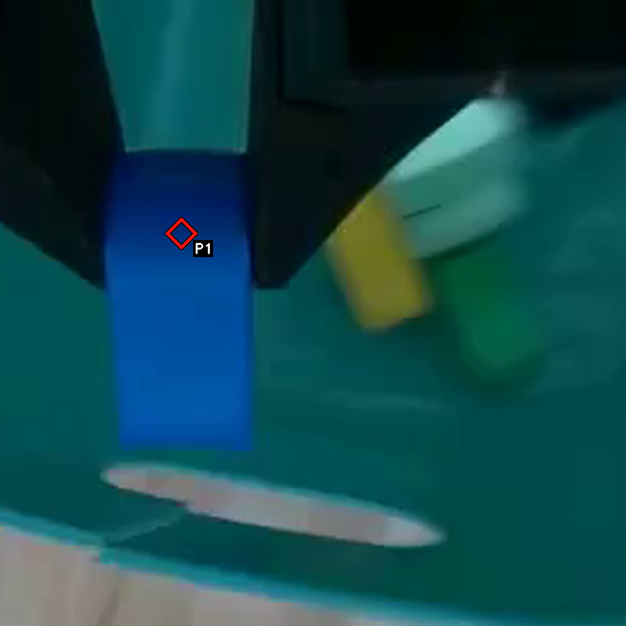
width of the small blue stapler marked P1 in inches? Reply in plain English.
I'd say 0.7 inches.

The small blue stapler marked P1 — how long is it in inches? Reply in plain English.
I'd guess 1.5 inches.

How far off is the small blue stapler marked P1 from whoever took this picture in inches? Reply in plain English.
Its depth is about 3.6 inches.

